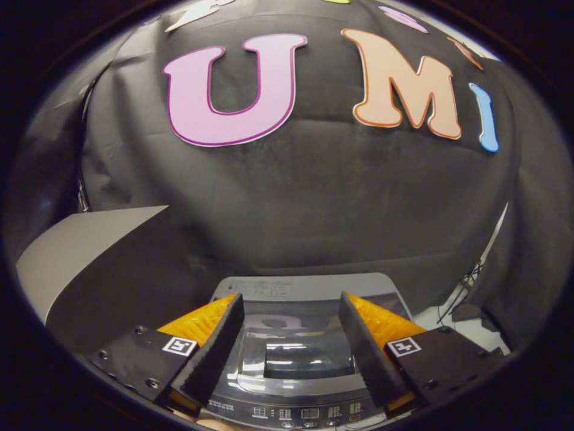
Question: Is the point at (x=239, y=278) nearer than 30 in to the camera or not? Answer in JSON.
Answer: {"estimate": true}

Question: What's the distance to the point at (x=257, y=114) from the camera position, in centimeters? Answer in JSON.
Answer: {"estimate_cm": 31.3}

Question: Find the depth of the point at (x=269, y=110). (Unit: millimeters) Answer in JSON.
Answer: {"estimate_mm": 308}

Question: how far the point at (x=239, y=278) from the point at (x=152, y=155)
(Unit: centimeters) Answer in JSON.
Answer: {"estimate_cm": 37.1}

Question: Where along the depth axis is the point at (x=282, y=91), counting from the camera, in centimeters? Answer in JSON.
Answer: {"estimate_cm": 28.6}

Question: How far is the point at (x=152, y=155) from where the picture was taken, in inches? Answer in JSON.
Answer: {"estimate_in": 13.7}

